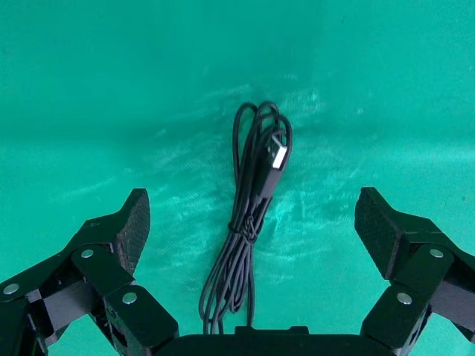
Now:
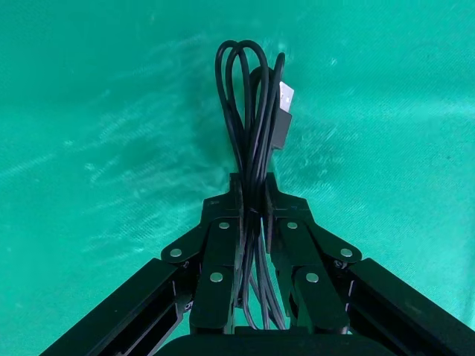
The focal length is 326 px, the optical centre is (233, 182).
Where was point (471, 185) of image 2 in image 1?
out of view
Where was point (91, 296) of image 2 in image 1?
hidden
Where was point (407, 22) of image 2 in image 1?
[429, 80]
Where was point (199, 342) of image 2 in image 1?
on the gripper
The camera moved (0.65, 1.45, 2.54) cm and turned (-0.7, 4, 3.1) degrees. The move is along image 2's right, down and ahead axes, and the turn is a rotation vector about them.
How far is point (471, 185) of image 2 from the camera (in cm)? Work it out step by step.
Same point in image 1: out of view, so can't triangulate
Depth by eye ≈ 18.1 cm
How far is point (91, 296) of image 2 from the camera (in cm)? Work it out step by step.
Same point in image 1: hidden, so can't triangulate
Depth by eye ≈ 18.8 cm
